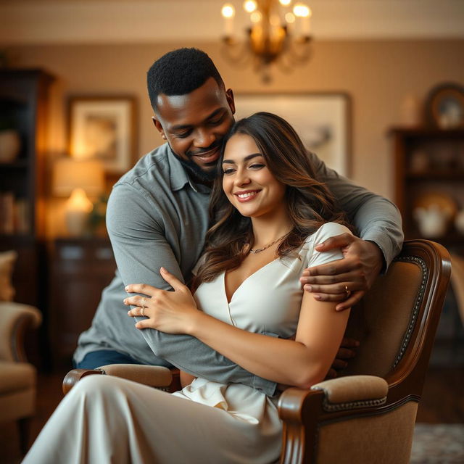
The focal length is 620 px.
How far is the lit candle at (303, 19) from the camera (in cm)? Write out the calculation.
Endpoints: (301, 3), (301, 35)
Real size ≈ 24.5 cm
Size in the image = 35 - 3 = 32 px
Distance = focal length * real size / size in the image = 620 * 24.5 / 32 = 474.7 cm
